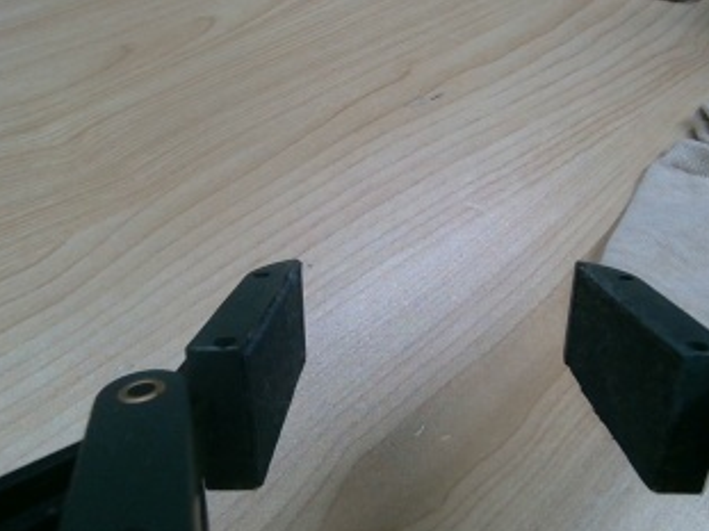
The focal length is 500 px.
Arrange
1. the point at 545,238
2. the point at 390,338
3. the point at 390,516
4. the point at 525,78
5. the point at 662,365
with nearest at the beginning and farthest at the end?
the point at 662,365, the point at 390,516, the point at 390,338, the point at 545,238, the point at 525,78

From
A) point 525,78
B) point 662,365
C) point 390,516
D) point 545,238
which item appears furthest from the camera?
point 525,78

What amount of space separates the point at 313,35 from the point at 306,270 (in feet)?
0.450

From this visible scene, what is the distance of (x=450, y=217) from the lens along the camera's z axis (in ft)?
0.579

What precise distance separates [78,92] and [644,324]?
0.233m

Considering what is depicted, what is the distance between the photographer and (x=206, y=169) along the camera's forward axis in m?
0.191

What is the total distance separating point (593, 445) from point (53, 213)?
0.627ft

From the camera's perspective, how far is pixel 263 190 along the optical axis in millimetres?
185

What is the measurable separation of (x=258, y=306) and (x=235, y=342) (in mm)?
11

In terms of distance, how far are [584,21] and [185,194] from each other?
217mm

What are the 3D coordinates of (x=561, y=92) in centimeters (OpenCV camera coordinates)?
(9.4, -7.8, 21.6)

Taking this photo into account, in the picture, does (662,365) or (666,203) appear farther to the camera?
(666,203)

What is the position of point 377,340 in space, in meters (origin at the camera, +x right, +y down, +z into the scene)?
(0.007, 0.023, 0.150)

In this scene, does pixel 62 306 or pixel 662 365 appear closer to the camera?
pixel 662 365

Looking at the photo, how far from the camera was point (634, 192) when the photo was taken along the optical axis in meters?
0.183

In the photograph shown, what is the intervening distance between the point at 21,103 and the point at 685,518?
0.905ft

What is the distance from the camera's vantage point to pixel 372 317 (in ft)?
0.508

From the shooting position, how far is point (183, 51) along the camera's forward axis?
235 mm

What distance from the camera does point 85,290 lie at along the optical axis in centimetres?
16.2

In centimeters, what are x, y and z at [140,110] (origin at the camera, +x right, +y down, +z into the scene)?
(-8.9, -6.5, 21.1)

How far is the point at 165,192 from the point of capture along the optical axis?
0.608 ft

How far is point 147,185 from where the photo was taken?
18.7 cm

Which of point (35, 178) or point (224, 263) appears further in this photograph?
point (35, 178)
